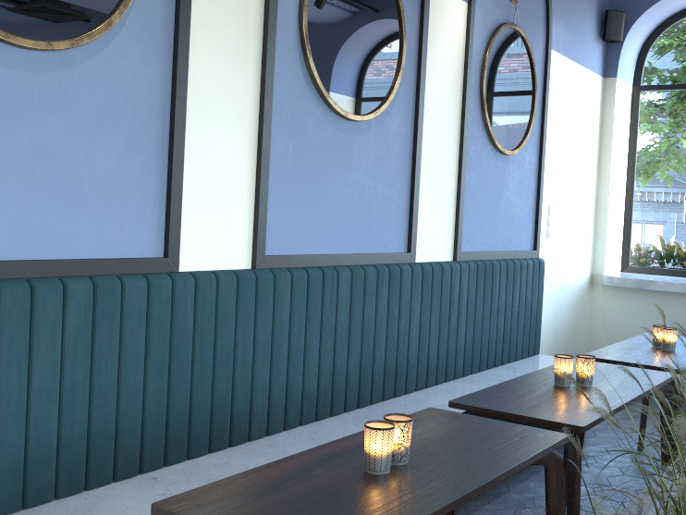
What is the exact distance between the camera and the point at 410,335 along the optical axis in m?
4.37

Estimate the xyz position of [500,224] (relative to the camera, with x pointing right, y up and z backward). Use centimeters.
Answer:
(105, 22, -538)

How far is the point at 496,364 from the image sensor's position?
5296 millimetres

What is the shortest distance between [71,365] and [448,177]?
269 centimetres

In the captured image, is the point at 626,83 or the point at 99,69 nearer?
the point at 99,69

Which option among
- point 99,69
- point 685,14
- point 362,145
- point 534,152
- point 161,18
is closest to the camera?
point 99,69

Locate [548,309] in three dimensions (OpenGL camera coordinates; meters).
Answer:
(1.57, -0.40, -6.21)

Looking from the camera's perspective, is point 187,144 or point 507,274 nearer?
point 187,144

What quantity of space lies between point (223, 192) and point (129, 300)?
64 centimetres

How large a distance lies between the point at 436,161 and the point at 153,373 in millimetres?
2283

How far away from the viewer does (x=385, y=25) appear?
4067mm

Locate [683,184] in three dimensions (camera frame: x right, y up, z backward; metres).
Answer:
(2.98, 0.64, -7.00)

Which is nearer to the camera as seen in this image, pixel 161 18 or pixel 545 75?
pixel 161 18

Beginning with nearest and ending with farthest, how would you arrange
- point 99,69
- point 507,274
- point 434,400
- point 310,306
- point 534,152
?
point 99,69, point 310,306, point 434,400, point 507,274, point 534,152

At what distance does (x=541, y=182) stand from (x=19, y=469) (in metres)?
4.25

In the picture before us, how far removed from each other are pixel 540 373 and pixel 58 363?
1969 millimetres

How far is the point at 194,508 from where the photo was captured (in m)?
1.78

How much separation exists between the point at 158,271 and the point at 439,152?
2.15 metres

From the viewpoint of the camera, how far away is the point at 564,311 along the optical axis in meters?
6.49

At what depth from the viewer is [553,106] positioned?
600cm

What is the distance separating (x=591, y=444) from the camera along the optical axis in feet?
17.2

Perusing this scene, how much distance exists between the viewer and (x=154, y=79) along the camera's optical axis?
293 centimetres

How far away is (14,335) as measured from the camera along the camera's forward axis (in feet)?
8.13
